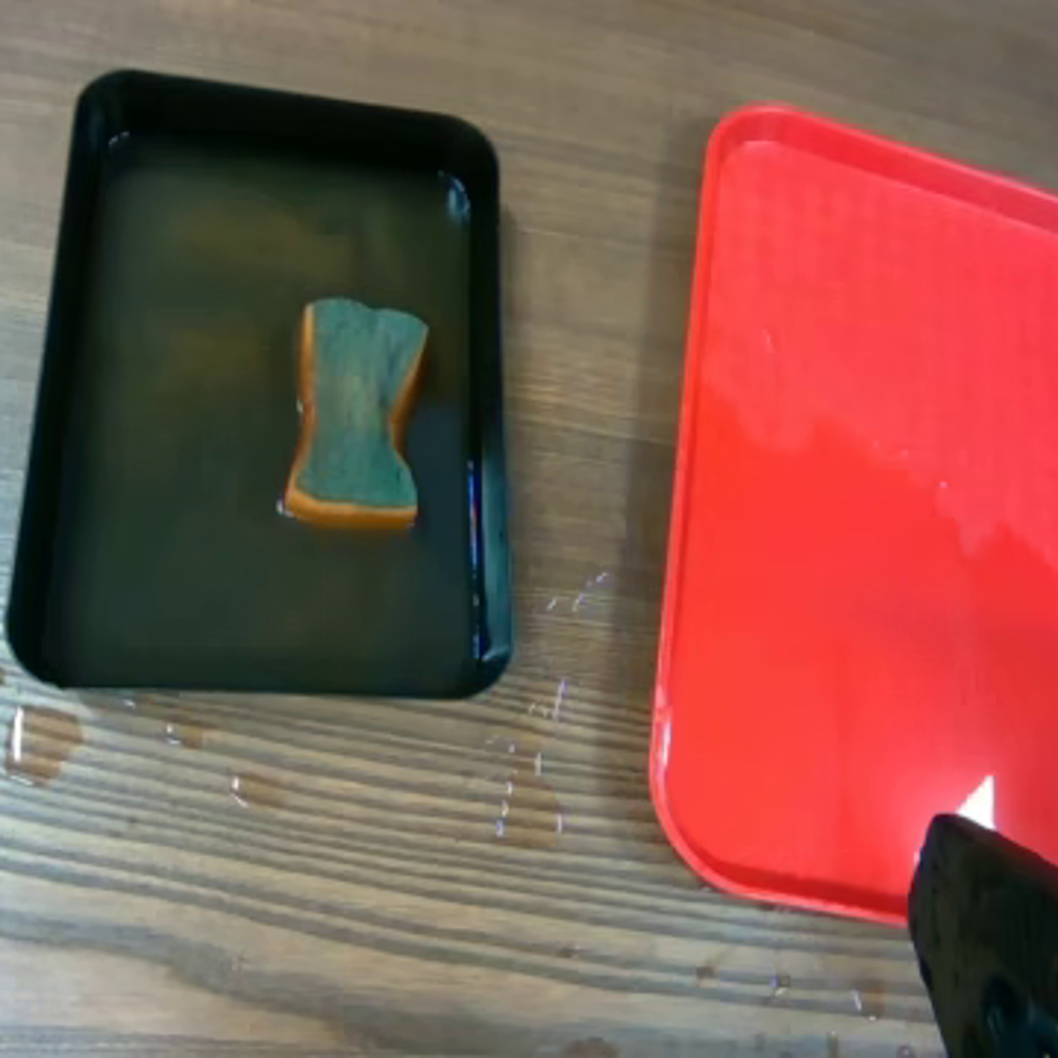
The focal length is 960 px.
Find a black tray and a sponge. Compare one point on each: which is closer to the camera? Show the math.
Black tray: pixel (257, 201), depth ≈ 43.8 cm
Sponge: pixel (362, 342), depth ≈ 39.8 cm
Compare the depths: 39.8 < 43.8
Closer: sponge
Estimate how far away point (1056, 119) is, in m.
0.580
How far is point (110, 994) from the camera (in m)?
0.339
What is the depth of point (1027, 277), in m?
0.532
